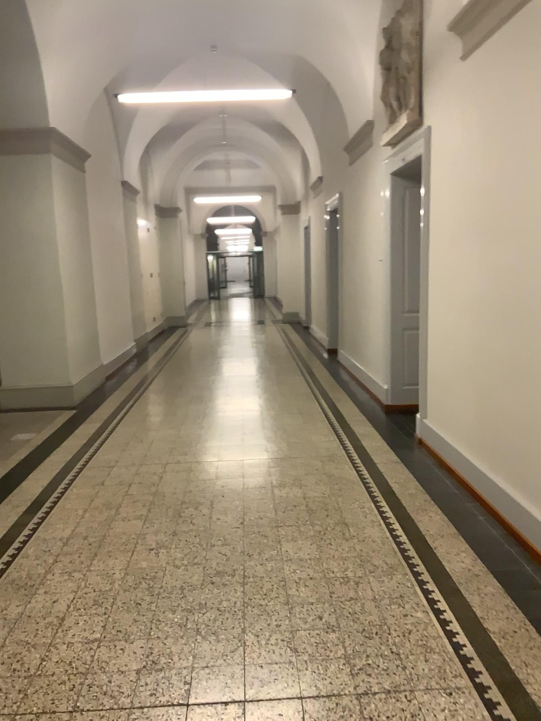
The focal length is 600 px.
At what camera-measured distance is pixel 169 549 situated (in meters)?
3.24

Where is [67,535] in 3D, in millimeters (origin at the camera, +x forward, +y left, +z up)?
(3439, 1153, -1044)

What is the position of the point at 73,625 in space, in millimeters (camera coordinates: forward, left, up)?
(2584, 842, -1172)

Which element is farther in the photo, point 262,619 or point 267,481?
point 267,481

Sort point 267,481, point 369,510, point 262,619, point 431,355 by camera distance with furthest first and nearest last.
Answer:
point 431,355 > point 267,481 > point 369,510 > point 262,619

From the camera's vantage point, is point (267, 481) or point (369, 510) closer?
point (369, 510)

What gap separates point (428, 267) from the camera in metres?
4.44

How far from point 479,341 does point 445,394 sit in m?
0.80

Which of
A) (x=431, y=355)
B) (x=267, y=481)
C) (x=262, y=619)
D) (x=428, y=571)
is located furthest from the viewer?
(x=431, y=355)

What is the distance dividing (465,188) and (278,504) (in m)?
2.35

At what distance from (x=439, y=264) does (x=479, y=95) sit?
1191 millimetres

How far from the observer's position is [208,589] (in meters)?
2.83

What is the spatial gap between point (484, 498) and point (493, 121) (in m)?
2.23

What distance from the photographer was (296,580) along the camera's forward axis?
2.88m

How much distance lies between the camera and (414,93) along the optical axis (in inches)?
185

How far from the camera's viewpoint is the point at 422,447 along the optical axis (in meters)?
4.78

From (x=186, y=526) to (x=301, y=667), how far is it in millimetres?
1399

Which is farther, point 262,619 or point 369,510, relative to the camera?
point 369,510

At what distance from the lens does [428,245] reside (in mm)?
4402

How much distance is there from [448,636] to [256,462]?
2327 millimetres

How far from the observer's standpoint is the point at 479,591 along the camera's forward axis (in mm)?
2758

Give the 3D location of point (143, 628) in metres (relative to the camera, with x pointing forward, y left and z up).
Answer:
(2.55, 0.53, -1.17)

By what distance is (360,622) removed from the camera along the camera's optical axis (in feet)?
8.32
